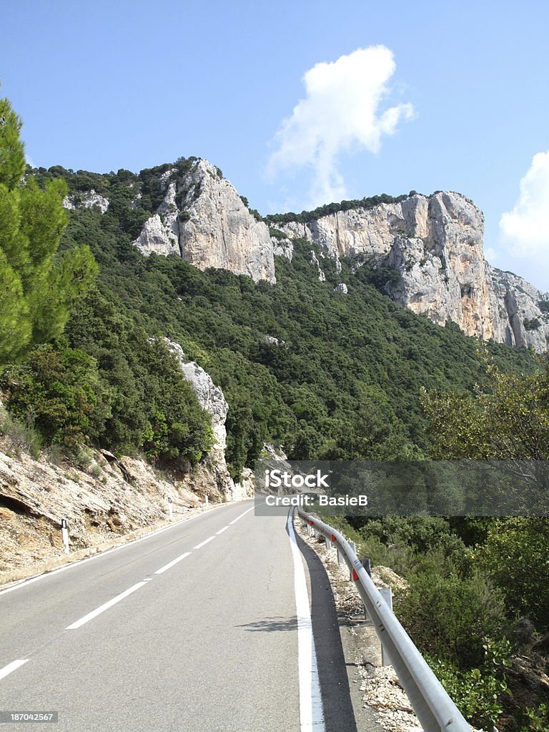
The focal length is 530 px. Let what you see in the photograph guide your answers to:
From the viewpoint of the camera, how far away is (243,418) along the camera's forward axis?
2288 inches

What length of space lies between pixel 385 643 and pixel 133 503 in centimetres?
1929

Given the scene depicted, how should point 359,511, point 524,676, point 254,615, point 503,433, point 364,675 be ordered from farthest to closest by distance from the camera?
1. point 359,511
2. point 503,433
3. point 254,615
4. point 524,676
5. point 364,675

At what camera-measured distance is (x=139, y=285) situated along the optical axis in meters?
77.9

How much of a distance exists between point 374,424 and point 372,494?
7929 millimetres

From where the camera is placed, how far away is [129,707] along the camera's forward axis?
3752 mm

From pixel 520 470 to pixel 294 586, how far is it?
4.83 metres

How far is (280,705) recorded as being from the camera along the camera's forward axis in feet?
12.3

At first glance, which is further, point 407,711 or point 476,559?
point 476,559

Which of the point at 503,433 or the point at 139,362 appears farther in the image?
the point at 139,362

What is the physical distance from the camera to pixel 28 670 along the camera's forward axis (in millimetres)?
4590

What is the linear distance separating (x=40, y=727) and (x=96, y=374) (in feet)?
69.4

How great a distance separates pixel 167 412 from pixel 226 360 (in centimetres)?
3843

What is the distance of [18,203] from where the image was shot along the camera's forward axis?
9.22m

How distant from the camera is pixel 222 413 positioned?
52188 mm

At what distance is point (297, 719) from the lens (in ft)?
11.6

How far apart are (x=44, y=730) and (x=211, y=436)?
40.7m

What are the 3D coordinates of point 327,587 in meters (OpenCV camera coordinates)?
(0.84, 3.49, 8.27)

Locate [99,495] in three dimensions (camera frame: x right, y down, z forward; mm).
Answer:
(-6257, 4600, 18750)

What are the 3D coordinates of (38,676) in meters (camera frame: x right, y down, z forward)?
(-1.99, 2.62, 4.44)

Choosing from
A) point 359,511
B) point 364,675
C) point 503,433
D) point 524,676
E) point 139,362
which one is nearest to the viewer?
point 364,675

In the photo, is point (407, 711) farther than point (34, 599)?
No

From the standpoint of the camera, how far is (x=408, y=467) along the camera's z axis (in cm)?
3259
